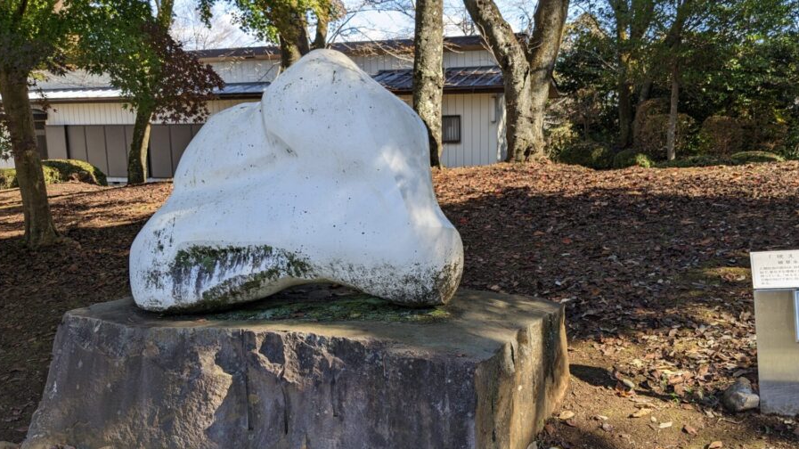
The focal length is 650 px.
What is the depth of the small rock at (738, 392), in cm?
368.8
